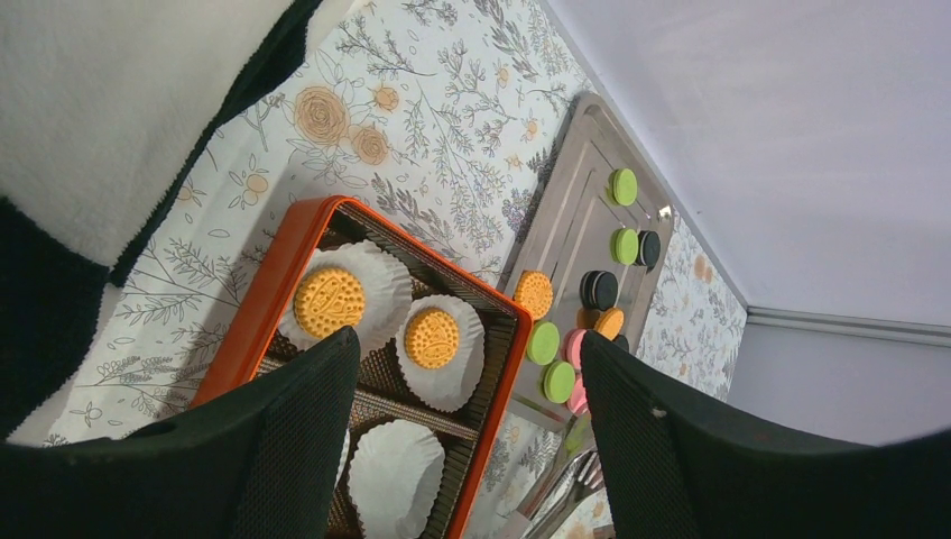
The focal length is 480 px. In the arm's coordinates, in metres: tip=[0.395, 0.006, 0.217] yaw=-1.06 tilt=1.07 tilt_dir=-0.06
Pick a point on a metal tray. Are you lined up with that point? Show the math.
Metal tray: at (565, 249)
Going straight down, the gripper lands at: (271, 300)
Error right in the picture ≈ 0.330 m
Error up in the picture ≈ 0.031 m
Picture right, in the arm's axes = (cos(yaw), sin(yaw)) = (cos(-1.06), sin(-1.06)) = (0.489, -0.872)
Picture up, in the arm's axes = (-sin(yaw), cos(yaw)) = (0.872, 0.489)
Move = error right × picture right + error up × picture up = 0.330 × (0.489, -0.872) + 0.031 × (0.872, 0.489) = (0.188, -0.273) m
Target = tip + move = (0.395, 0.006) + (0.188, -0.273) = (0.583, -0.267) m
Distance to move = √(0.188² + (-0.273)²) = 0.331 m
Lined up (within 0.02 m)? 0.331 ≥ 0.02, so no
